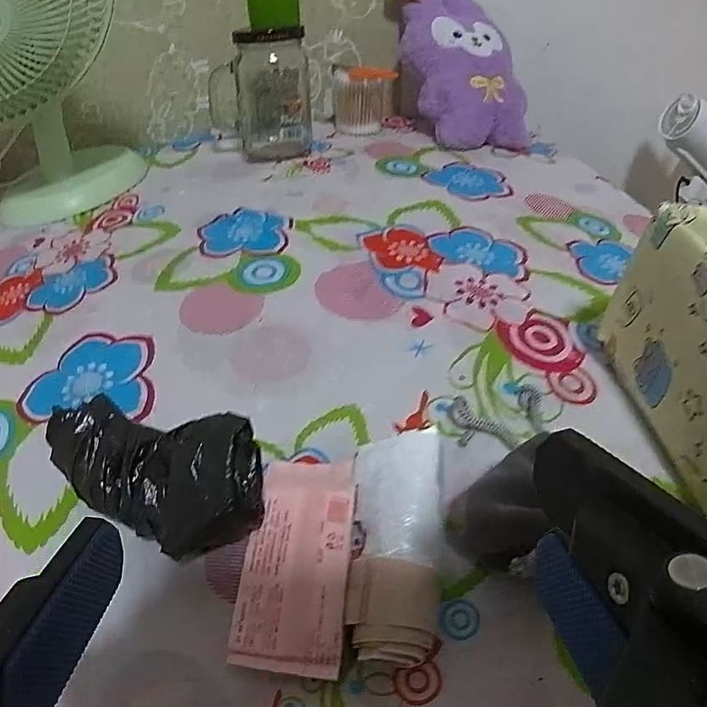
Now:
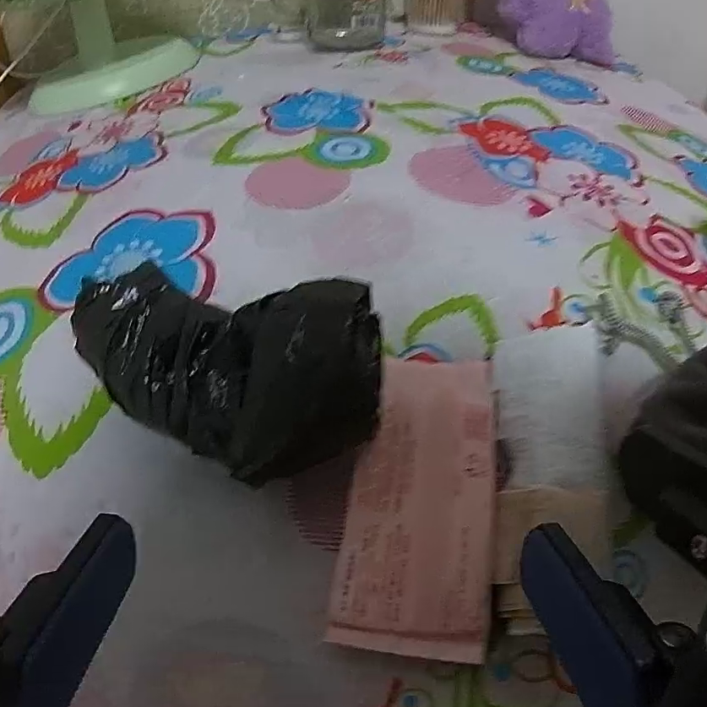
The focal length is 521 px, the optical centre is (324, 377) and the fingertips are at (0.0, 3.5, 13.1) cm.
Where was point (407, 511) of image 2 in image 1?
[282, 574]
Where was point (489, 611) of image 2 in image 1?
[342, 643]
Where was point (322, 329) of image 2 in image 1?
[215, 452]
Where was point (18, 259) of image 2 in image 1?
out of view
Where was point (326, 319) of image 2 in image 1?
[218, 445]
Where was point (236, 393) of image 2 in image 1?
[162, 495]
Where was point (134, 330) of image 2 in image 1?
[92, 448]
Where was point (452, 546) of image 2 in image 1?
[314, 598]
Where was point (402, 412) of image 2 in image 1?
[283, 504]
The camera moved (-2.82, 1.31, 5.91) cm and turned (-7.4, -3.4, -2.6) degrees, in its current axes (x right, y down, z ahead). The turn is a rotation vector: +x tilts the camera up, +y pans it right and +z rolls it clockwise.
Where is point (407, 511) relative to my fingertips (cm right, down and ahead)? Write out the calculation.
Same point in image 1: (282, 574)
Lens distortion: small
Corrected for the turn = (282, 574) rotated by (7.4, 3.4, 2.6) degrees = (307, 498)
Parallax in x = 307 - 407 = -100 px
Pixels from centre = 307 - 324 = -17 px
Depth = (focal length · move right - pixels from centre · move ahead) / parallax = (521 · (-2.82) - (-17) · 5.91) / (-100) = (-1469.22 - (-100.47)) / (-100) = -1368.75 / (-100) = 13.7 cm
Right of the camera = (x - centre x) · depth / focal length = (407 - 324) · 13.7 / 521 = 2.2 cm
Down from the camera = (y - centre y) · depth / focal length = (511 - 377) · 13.7 / 521 = 3.5 cm
From the fingertips = (right, down, depth) - fingertips = (2.2, 3.5, 13.7) - (0.0, 3.5, 13.1) = (2.2, 0.0, 0.6) cm
Between the fingers? maybe
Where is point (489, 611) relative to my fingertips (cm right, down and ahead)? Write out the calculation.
Same point in image 1: (342, 643)
Lens distortion: too large to triangulate
Depth by eye ≈ 11.6 cm
Right of the camera ≈ 4.1 cm
Down from the camera ≈ 5.8 cm
From the fingertips = (right, down, depth) - fingertips = (4.1, 5.8, 11.6) - (0.0, 3.5, 13.1) = (4.1, 2.3, -1.5) cm
Between the fingers? no
